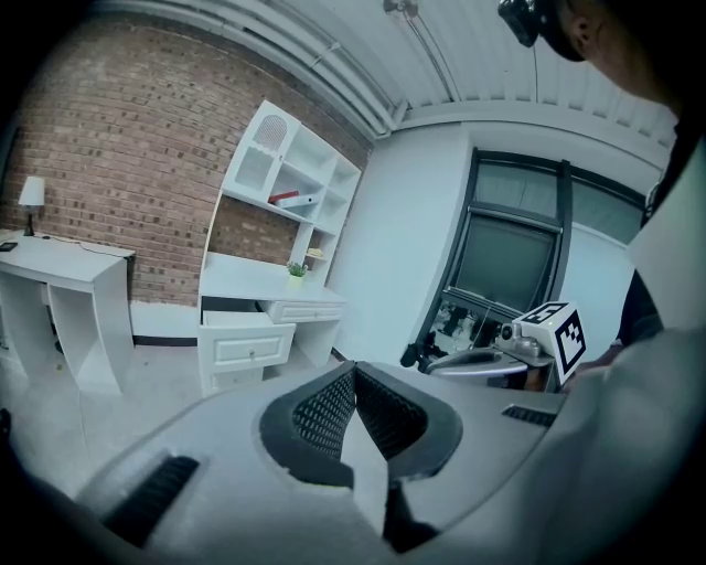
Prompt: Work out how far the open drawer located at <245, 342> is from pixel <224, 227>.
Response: 0.99 metres or so.

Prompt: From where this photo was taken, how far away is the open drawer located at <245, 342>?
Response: The camera is 0.56 metres from the open drawer located at <245, 342>.

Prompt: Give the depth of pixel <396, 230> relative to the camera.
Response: It's roughly 1.45 metres from the lens.

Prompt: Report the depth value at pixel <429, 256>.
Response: It's 1.24 metres away.

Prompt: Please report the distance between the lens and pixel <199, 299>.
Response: Depth: 0.60 metres.

